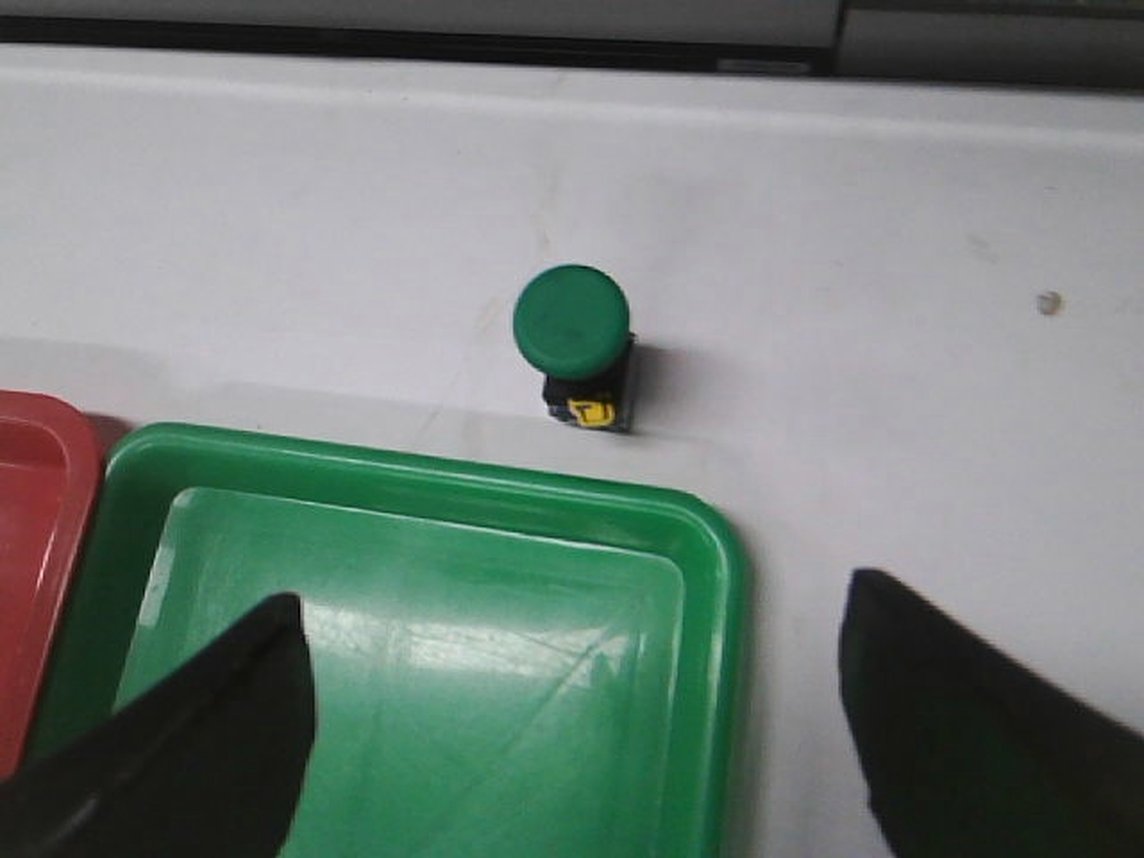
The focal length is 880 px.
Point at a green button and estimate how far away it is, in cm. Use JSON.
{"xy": [569, 320], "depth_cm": 28.0}
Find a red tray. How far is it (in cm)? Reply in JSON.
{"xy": [49, 447], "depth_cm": 35.9}
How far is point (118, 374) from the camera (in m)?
0.386
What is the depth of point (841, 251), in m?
0.357
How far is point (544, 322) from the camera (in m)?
0.281
